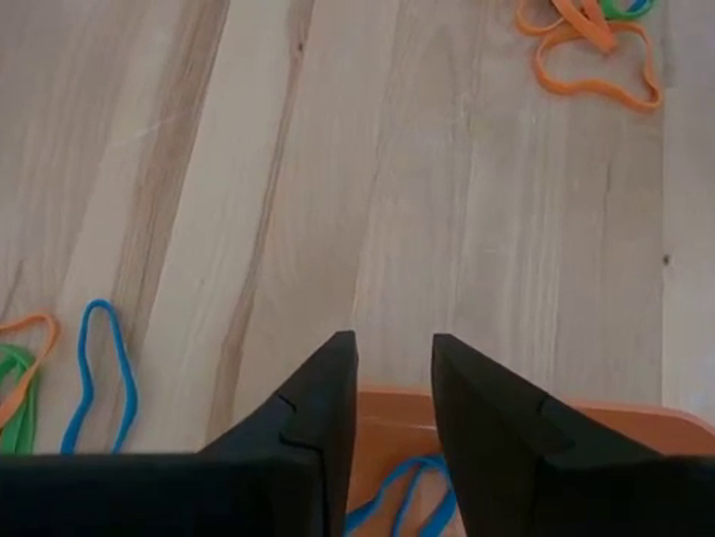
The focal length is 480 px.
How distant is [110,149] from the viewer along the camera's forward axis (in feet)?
0.81

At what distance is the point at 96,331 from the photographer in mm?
224

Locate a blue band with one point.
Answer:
(404, 500)

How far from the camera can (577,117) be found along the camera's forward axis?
9.62 inches

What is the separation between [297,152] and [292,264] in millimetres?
58

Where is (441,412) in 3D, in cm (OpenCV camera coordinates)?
(1.7, 2.8, 9.5)

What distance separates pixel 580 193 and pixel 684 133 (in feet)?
0.21

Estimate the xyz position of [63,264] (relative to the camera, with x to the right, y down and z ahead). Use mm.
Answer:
(-143, -2, 233)

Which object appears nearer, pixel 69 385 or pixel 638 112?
pixel 69 385

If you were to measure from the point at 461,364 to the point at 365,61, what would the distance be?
21.0cm

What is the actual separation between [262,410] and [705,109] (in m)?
0.28

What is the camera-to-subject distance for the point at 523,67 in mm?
252

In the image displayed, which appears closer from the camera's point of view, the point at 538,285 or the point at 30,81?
the point at 538,285

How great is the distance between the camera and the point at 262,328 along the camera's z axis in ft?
0.73

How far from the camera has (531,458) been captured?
0.06 metres

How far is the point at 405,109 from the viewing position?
0.25 meters

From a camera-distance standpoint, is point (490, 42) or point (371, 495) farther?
point (490, 42)

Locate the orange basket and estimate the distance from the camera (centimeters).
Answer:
[671, 433], 15.5 centimeters

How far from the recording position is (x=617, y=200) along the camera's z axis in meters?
0.23
